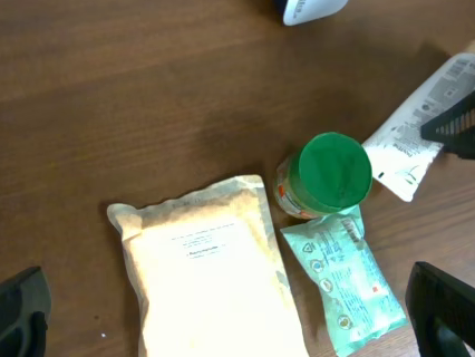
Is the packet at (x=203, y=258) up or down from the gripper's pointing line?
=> down
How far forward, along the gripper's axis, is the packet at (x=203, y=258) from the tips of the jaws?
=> 18.1 centimeters
